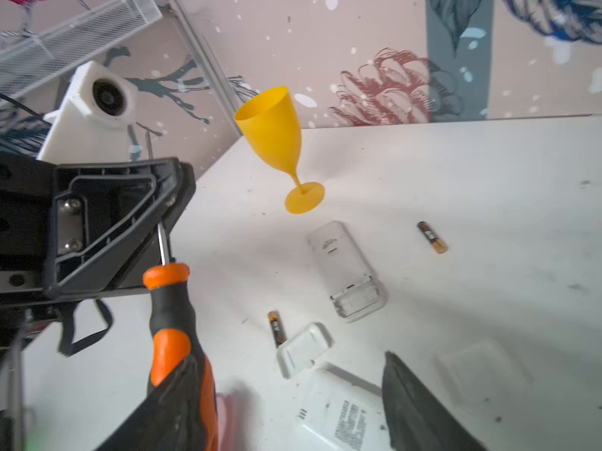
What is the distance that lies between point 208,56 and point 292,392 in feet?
2.512

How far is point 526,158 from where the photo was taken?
325 millimetres

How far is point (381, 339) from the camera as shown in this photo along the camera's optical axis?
254 millimetres

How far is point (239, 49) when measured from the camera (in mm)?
623

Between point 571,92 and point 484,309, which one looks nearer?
point 484,309

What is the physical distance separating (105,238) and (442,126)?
477 millimetres

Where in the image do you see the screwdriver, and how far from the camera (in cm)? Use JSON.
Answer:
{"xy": [169, 312], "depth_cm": 10.8}

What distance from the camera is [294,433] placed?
9.14 inches

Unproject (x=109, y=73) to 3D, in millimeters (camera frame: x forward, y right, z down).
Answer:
(162, -128, -96)

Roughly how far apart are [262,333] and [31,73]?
0.603 meters

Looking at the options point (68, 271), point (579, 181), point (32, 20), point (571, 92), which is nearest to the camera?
point (68, 271)

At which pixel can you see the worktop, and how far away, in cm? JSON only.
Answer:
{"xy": [517, 176], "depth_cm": 31.4}

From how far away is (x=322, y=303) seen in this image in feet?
0.999

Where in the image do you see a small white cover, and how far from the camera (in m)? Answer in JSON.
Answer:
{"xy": [304, 348], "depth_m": 0.278}

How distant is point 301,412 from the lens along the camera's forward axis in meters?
0.225

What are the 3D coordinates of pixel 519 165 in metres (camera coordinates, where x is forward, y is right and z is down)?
(0.322, 0.268, -0.070)

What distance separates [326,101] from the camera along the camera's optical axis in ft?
1.916

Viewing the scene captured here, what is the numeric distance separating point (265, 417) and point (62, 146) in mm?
269

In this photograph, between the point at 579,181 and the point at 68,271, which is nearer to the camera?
the point at 68,271

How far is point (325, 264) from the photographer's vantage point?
31.8 cm
